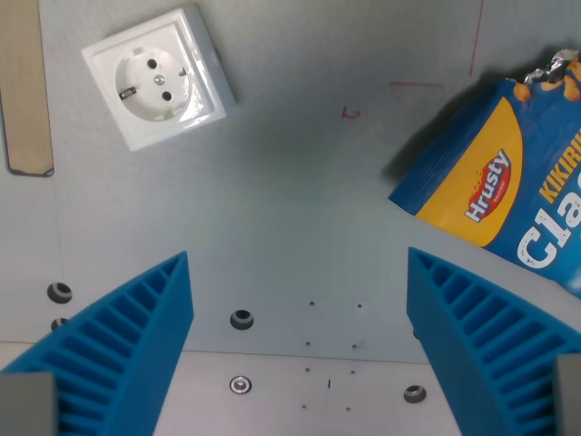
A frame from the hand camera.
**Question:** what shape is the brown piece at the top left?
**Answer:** it's a long, narrow strip with a rounded corner at its end.

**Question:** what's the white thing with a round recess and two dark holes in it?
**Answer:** it's an electrical wall socket.

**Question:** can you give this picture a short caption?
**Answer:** a white socket and a blue and yellow snack bag lie on a grey work surface in front of a gripper.

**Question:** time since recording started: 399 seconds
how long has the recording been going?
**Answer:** it's been going for 399 seconds.

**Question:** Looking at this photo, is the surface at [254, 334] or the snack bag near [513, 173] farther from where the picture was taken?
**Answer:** surface at [254, 334]

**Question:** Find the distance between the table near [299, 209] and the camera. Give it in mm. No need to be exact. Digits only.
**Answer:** 433

